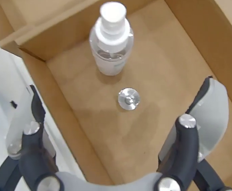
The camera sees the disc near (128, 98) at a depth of 222 millimeters.
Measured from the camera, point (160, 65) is 228 millimeters away.
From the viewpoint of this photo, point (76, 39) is 215 millimeters away.
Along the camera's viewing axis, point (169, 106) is 228 millimeters out.
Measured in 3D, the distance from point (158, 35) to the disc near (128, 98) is 102 millimeters.
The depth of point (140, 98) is 226 millimeters.
